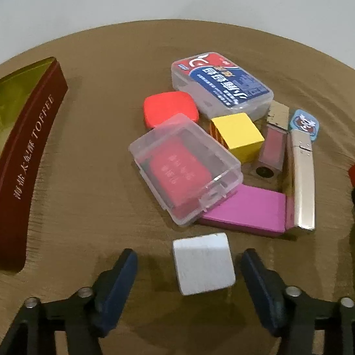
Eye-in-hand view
I need to know which is nearer the camera, the white cube at pixel (204, 268) or the surface at (307, 191). Tell me briefly. Looks like the white cube at pixel (204, 268).
I need to know which is nearer the camera, the surface at (341, 296) or the open toffee tin at pixel (25, 165). Tell me briefly. Looks like the surface at (341, 296).
I need to know which is nearer the camera, the surface at (43, 77) or the surface at (193, 157). Tell me briefly. Looks like the surface at (193, 157).
I need to know which is nearer the camera, the surface at (184, 315) or the surface at (160, 216). Tell me briefly. Looks like the surface at (184, 315).
Please report the distance between the lens and the surface at (39, 212). Tell me briefly. Maybe 0.131 m.
Between the white cube at pixel (204, 268) and the open toffee tin at pixel (25, 165), what's the distance? Tell me briefly. About 0.156 m, straight-line.
